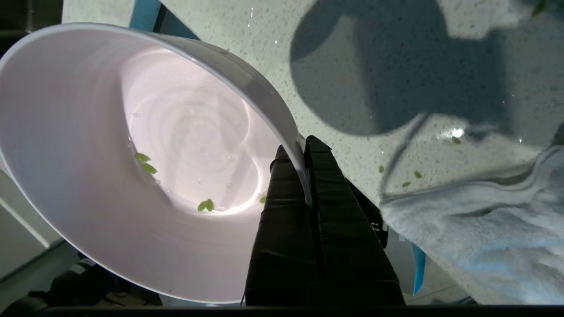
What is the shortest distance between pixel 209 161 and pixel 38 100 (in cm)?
7.4

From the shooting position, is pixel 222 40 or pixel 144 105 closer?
pixel 144 105

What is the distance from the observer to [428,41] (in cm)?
21.2

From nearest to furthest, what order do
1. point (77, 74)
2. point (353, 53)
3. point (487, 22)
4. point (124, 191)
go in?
point (77, 74) → point (124, 191) → point (487, 22) → point (353, 53)

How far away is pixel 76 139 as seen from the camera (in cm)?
12.9

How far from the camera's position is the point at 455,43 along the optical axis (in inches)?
8.10

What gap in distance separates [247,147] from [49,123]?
85 millimetres

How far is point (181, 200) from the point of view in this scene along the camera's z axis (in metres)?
0.159

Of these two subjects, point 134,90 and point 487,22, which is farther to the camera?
point 487,22

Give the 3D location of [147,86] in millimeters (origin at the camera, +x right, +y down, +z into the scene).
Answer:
(-62, -34, 131)

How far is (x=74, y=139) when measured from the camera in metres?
0.128

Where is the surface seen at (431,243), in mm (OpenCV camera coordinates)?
(135, 75, 255)

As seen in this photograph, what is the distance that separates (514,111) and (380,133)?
9.9 centimetres

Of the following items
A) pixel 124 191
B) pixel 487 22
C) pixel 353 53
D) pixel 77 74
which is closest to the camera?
pixel 77 74

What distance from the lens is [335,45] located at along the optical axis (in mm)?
241

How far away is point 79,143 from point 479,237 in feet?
0.934

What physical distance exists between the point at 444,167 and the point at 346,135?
91 mm

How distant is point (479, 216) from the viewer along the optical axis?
0.234 m

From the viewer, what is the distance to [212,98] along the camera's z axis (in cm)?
12.9

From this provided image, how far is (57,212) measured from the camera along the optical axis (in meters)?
0.127

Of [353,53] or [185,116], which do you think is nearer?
[185,116]

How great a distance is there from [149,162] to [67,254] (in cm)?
70.4

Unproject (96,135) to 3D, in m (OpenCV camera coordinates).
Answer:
(-0.089, -0.012, 0.135)
